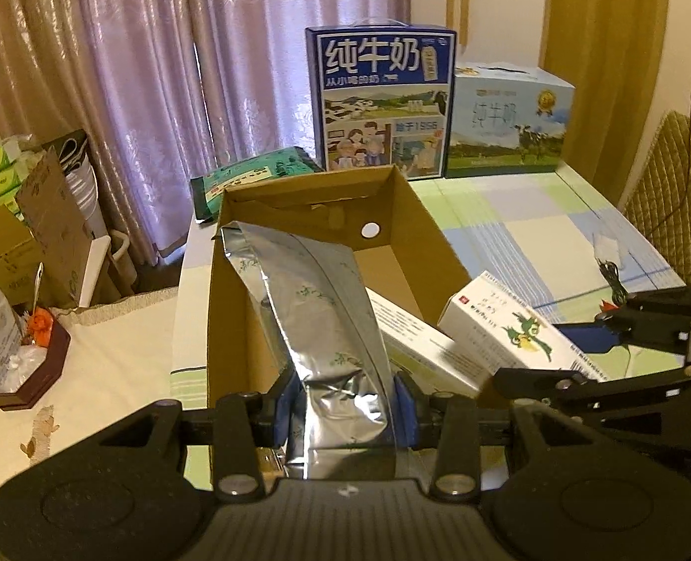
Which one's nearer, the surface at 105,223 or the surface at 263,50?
the surface at 263,50
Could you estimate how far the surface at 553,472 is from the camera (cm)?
6 cm
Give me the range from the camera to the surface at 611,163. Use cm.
89 cm
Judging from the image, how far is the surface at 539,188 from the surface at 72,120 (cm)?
171 cm
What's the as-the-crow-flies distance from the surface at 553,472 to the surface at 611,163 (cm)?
122 cm
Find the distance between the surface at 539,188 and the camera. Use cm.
64 cm
